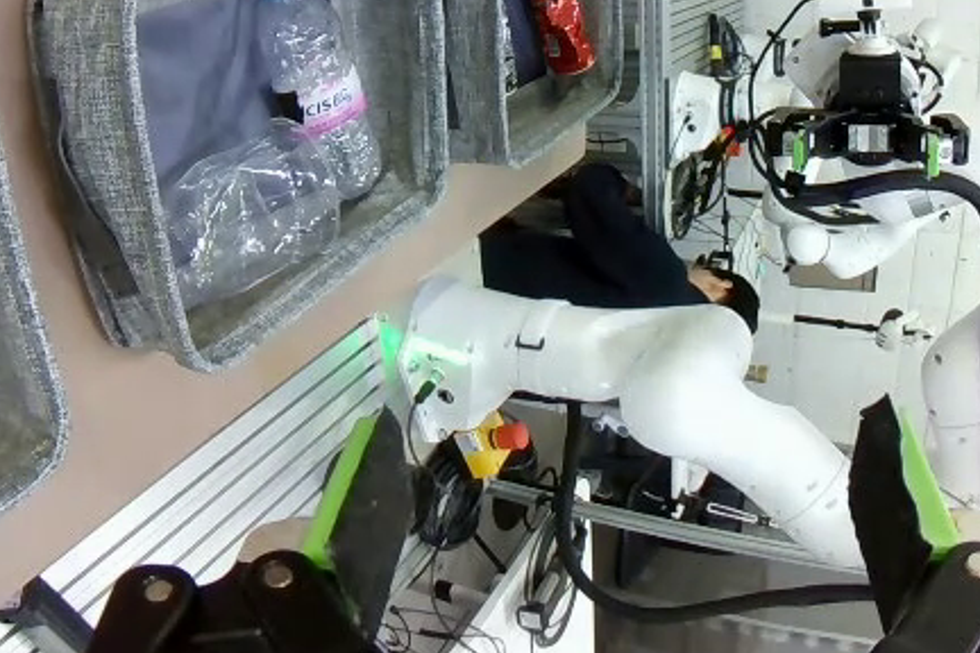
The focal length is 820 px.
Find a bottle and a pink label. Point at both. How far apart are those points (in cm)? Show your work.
Bottle: pixel (307, 48), depth: about 50.4 cm
Pink label: pixel (336, 100), depth: about 52.3 cm
Offset across the image: about 3.6 cm
Depth offset = 52.3 - 50.4 = 1.9 cm
Total distance = sqrt(offset across the image^2 + depth offset^2) = sqrt(3.6^2 + 1.9^2) = 4.1 cm
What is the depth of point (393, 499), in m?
0.128
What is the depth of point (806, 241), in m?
1.866
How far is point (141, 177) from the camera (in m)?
0.342
